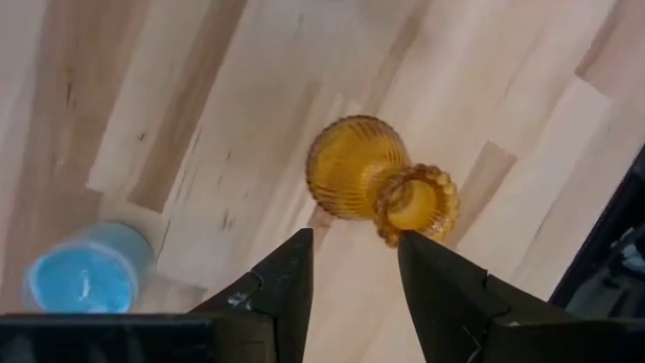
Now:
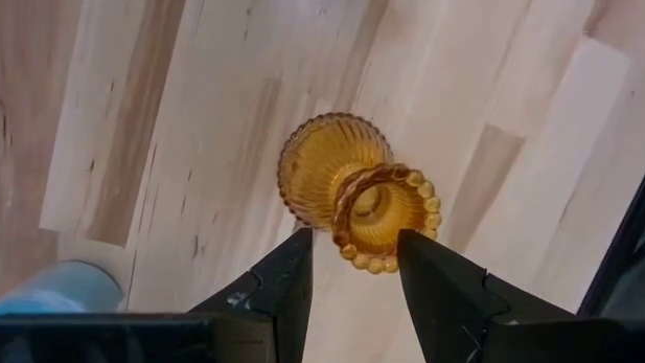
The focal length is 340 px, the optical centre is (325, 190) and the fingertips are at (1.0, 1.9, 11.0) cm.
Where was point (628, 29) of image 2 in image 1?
[614, 78]
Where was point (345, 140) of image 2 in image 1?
[371, 140]
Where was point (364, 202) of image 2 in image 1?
[395, 194]
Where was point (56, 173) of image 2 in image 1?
[109, 139]
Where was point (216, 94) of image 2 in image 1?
[263, 87]
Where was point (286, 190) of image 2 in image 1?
[314, 178]
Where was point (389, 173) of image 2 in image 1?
[424, 171]
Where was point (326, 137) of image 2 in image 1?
[355, 136]
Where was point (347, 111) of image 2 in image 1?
[374, 115]
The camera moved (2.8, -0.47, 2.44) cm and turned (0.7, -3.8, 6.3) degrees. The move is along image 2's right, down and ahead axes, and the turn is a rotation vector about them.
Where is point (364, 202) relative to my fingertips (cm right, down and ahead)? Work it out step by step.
Same point in image 1: (395, 194)
Lens distortion: small
Without the rotation = (395, 194) rotated by (-0.7, 3.8, -6.3) degrees = (419, 189)
Shift in x = 419 - 364 = 55 px
Pixels from centre = 419 - 325 = 94 px
Depth = (focal length × move right - pixels from centre × move ahead) / shift = (340 × 2.8 - 94 × 2.44) / 55 = (952 - 229.36) / 55 = 722.64 / 55 = 13.1 cm
Right of the camera = (x - centre x) × depth / focal length = (364 - 325) × 13.1 / 340 = 1.5 cm
Down from the camera = (y - centre y) × depth / focal length = (202 - 190) × 13.1 / 340 = 0.5 cm
Offset = (right, down, depth) - fingertips = (1.5, 0.5, 13.1) - (1.0, 1.9, 11.0) = (0.5, -1.4, 2.1) cm
If I closed now, would that point be between the fingertips? no
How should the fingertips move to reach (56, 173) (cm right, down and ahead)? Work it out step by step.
Same point in image 1: (109, 139)
Lens distortion: small
Without the rotation = (109, 139) rotated by (-0.7, 3.8, -6.3) degrees = (136, 167)
Shift in x = 136 - 56 = 80 px
Pixels from centre = 136 - 325 = -189 px
Depth = (focal length × move right - pixels from centre × move ahead) / shift = (340 × 2.8 - (-189) × 2.44) / 80 = (952 - (-461.16)) / 80 = 1413.16 / 80 = 17.7 cm
Right of the camera ≈ -14.2 cm
Down from the camera ≈ -0.9 cm
Offset = (right, down, depth) - fingertips = (-14.2, -0.9, 17.7) - (1.0, 1.9, 11.0) = (-15.2, -2.8, 6.7) cm
If I closed now, would that point be between the fingertips? no
